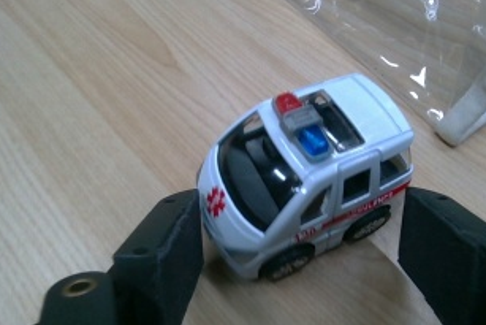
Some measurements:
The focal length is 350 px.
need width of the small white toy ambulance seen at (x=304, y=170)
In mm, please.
About 59 millimetres across.

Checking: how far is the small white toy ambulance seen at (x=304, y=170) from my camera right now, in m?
I'd estimate 0.085 metres.

